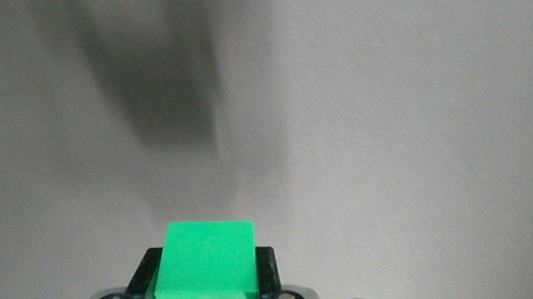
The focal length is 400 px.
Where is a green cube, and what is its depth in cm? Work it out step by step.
Location: (206, 291)
Endpoints: (156, 288), (257, 286)
Size in the image = sqrt((257 - 156)^2 + (288 - 286)^2) = 101 px
Physical size ≈ 3.5 cm
Depth = focal length * physical size / size in the image = 400 * 3.5 / 101 = 13.9 cm
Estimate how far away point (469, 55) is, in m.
0.17
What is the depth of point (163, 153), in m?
0.19
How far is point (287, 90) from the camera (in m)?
0.17
